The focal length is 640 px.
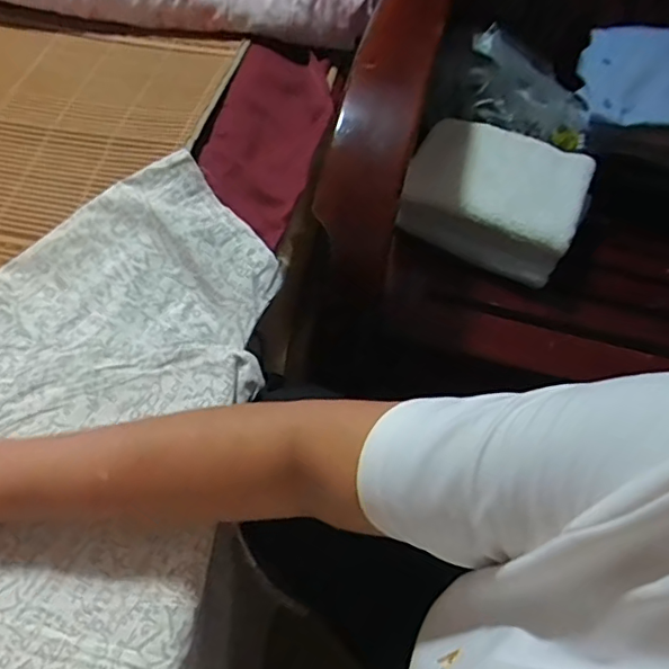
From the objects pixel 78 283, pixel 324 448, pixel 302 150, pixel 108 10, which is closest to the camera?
pixel 324 448

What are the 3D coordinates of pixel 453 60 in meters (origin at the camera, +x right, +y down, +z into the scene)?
(0.156, -0.361, 0.842)

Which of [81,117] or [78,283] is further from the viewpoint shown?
[81,117]

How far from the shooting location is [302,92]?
71.6 cm

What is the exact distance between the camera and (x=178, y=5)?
722mm

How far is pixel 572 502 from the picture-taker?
10.68 inches

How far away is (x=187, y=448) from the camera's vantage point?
41.4 centimetres

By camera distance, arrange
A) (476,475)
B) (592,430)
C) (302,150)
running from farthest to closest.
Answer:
(302,150) → (476,475) → (592,430)

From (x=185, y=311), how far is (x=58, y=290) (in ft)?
0.370

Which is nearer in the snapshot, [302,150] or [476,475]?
[476,475]

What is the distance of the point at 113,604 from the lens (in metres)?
0.435

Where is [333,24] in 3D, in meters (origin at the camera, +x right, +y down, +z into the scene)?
(-0.001, -0.353, 0.729)

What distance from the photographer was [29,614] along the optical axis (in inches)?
16.79

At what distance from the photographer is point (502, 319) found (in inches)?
28.52

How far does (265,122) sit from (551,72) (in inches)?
17.59

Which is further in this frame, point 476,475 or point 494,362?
point 494,362

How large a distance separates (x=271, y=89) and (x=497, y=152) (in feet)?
0.926

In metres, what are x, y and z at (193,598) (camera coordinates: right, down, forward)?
(-0.098, 0.182, 0.442)

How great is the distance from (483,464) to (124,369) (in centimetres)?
32.4

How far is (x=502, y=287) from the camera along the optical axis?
0.741 m

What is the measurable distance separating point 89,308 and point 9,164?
208mm

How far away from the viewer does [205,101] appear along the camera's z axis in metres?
0.664

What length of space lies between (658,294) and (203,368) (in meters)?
0.562
